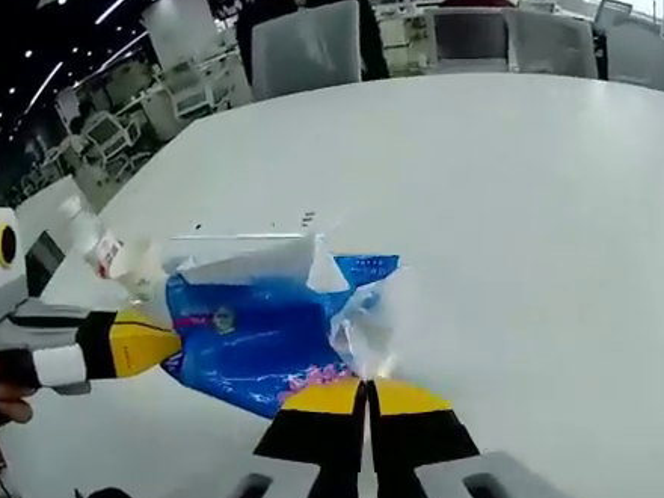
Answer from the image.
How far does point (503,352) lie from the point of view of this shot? 0.232 m
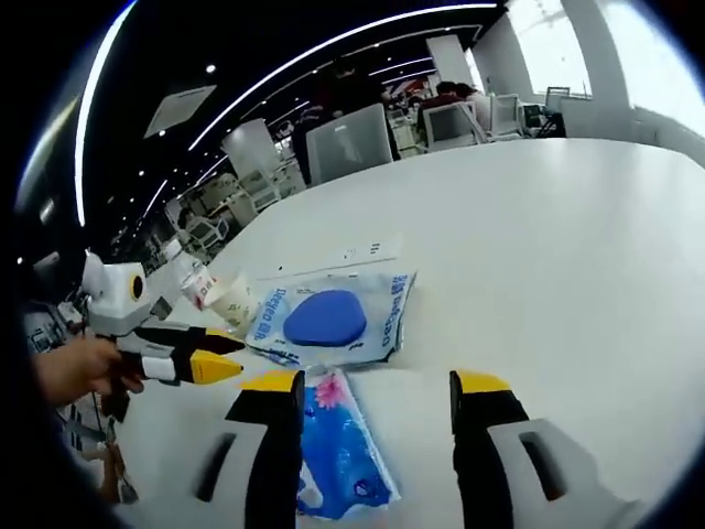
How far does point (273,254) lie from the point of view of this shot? 0.524 m
